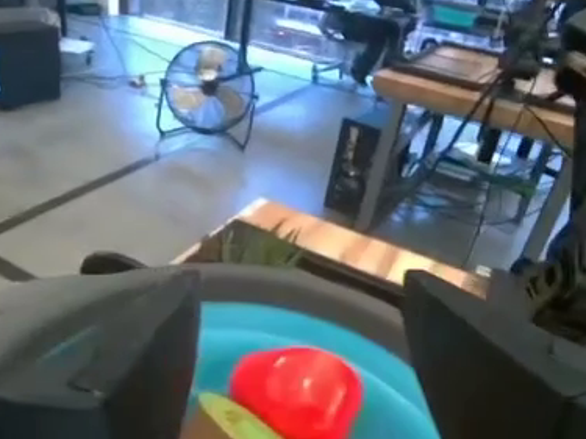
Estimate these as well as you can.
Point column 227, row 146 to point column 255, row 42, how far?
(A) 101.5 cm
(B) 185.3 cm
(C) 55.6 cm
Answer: B
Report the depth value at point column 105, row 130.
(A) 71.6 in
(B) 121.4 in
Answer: B
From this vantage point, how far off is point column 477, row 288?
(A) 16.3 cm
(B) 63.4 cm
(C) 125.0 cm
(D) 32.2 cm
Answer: B
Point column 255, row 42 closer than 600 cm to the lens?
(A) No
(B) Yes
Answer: B
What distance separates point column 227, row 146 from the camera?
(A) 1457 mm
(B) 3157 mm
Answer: B
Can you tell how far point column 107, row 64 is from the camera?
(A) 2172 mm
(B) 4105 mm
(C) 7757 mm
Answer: B
